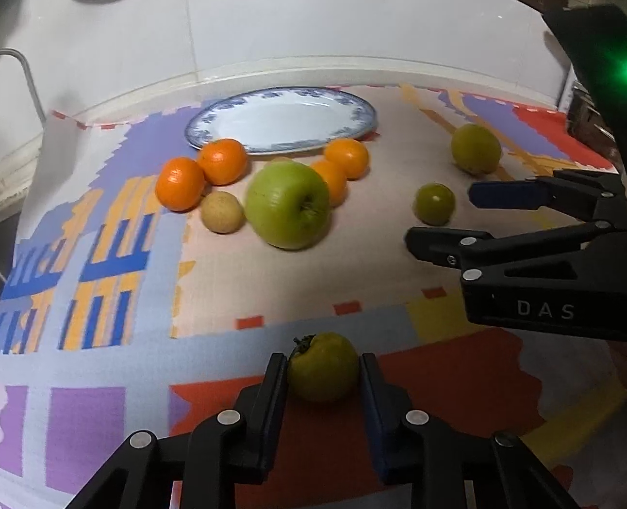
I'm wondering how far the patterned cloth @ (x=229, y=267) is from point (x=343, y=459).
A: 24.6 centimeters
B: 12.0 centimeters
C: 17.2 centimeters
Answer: B: 12.0 centimeters
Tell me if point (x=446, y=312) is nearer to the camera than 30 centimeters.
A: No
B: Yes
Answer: B: Yes
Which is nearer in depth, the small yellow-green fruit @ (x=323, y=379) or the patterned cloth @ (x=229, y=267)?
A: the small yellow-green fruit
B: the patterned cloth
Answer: A: the small yellow-green fruit
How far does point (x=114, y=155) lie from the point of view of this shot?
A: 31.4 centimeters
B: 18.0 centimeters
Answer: A: 31.4 centimeters
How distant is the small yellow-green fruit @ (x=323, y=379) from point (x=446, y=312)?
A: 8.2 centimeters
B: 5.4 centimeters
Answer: A: 8.2 centimeters
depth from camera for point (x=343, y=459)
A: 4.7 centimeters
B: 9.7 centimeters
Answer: B: 9.7 centimeters
